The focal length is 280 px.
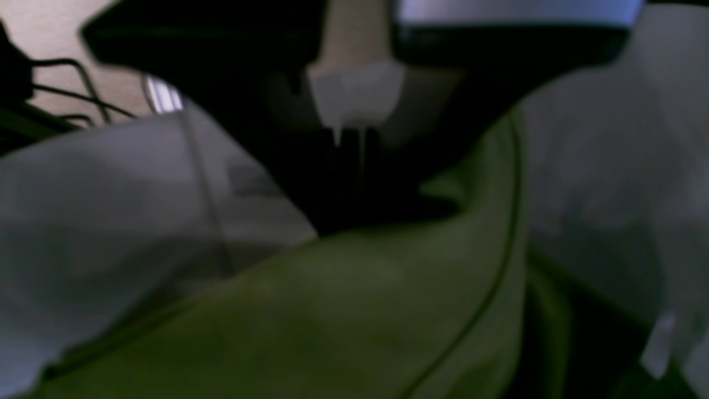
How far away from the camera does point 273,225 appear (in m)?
0.116

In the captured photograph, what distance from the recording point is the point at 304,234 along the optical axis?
118mm

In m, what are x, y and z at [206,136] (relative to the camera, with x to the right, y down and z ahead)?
(-0.058, -0.024, 0.115)

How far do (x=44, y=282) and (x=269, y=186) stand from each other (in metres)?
0.082

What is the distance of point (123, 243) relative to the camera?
0.108 metres

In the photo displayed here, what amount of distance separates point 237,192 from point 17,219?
75mm

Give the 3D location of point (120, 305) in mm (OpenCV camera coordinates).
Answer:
(-83, 38, 106)

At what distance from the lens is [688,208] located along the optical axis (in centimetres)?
14.7

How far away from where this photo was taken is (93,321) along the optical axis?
105 millimetres

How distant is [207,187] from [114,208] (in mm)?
31

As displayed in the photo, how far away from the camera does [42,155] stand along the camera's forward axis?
106mm

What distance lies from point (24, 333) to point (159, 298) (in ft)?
0.160

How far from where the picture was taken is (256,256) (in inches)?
4.54

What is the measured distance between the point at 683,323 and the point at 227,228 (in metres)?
0.224

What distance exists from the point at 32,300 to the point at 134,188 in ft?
0.171

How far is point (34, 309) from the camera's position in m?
0.100

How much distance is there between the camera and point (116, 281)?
0.106m

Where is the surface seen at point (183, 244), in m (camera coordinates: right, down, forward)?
(-0.064, 0.017, 0.111)
